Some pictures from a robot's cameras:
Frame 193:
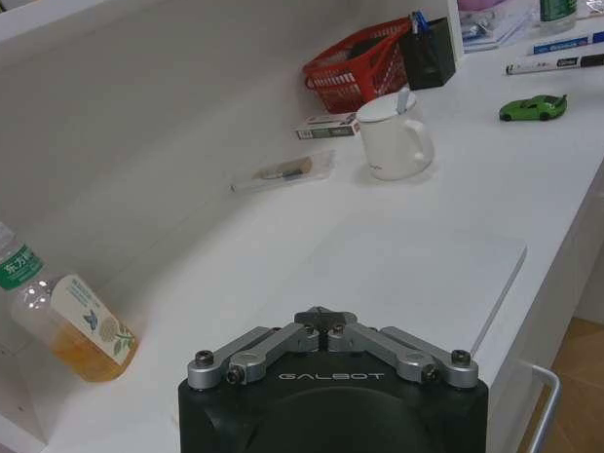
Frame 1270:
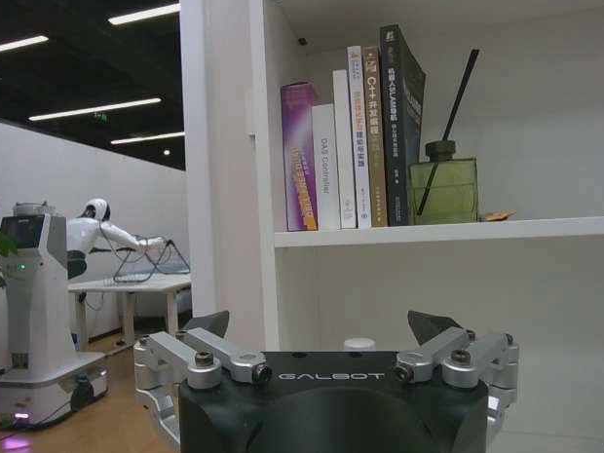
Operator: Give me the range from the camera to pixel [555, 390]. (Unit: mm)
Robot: 612
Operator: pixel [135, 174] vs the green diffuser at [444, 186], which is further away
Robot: pixel [135, 174]
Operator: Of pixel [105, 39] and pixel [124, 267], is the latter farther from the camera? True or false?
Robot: false
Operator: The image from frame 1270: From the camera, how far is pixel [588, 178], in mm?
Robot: 603
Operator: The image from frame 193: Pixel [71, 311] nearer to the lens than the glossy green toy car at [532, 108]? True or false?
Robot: true
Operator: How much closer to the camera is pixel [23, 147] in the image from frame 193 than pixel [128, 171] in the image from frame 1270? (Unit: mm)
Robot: 4111
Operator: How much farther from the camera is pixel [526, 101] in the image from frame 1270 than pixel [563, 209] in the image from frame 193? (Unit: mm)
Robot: 225
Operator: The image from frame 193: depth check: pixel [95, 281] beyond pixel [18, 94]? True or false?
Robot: true
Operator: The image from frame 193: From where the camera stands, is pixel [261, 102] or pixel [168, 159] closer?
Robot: pixel [168, 159]
